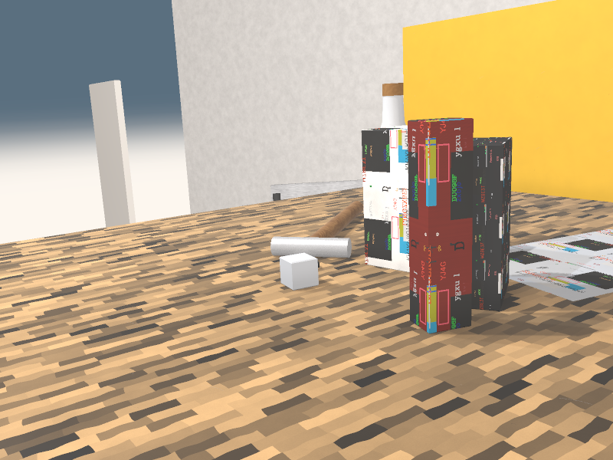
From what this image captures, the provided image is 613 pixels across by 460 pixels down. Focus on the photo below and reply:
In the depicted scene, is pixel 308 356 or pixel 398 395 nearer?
pixel 398 395

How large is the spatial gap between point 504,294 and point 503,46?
0.80m

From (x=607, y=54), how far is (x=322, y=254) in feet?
2.24

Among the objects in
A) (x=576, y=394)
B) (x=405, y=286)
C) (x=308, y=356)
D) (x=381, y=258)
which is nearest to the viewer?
(x=576, y=394)

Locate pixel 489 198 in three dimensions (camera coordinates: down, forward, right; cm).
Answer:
(-3.0, 57.8, 17.5)

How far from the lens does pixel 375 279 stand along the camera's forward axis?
0.72 meters

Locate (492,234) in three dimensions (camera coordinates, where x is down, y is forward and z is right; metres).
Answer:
(0.004, 0.584, 0.180)

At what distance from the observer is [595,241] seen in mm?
846

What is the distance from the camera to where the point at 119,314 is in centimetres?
64.2

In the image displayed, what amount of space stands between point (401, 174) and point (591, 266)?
0.846 feet

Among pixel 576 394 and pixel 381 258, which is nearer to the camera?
pixel 576 394

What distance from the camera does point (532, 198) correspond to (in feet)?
3.97

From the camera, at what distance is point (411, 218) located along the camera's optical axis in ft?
1.82

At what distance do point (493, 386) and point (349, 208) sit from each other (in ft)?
2.08

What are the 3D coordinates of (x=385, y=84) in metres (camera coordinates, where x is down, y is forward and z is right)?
(-0.205, 0.850, 0.111)

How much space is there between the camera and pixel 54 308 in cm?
67.3

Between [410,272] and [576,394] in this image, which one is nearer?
[576,394]

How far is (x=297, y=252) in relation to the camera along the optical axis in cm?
83.6

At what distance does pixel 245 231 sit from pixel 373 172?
0.34 m

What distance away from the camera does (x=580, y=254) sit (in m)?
0.78

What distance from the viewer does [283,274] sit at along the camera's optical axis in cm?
71.3

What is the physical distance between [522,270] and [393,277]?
156 millimetres

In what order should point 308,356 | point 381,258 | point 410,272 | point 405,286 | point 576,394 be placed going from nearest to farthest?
point 576,394
point 308,356
point 410,272
point 405,286
point 381,258
